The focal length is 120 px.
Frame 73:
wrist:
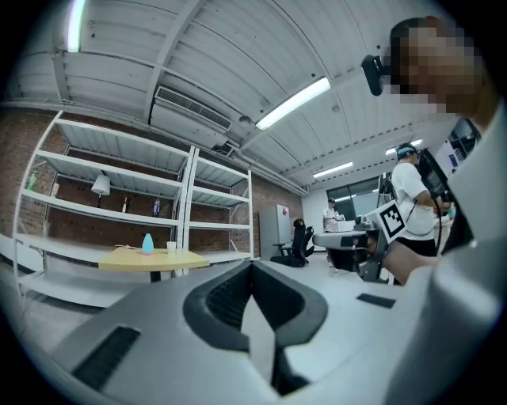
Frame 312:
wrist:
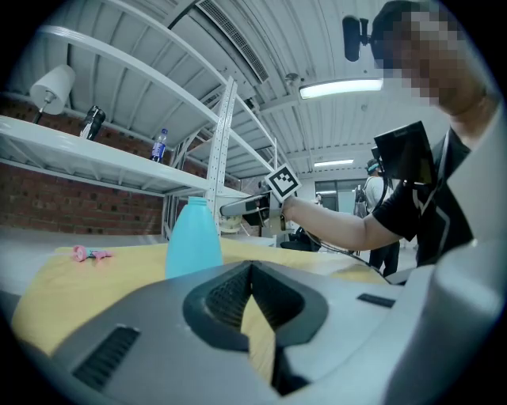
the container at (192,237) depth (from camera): 0.4 ft
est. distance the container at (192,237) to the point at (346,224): 1.0 ft
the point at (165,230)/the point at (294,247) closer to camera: the point at (165,230)
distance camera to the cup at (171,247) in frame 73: 2.6 ft
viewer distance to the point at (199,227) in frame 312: 0.4 ft
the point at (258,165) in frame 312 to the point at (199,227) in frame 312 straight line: 4.0 ft
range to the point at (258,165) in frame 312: 4.2 ft
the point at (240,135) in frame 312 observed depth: 4.4 ft
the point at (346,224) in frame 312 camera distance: 0.8 ft
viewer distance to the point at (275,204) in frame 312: 0.8 ft
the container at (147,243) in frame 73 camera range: 2.1 ft
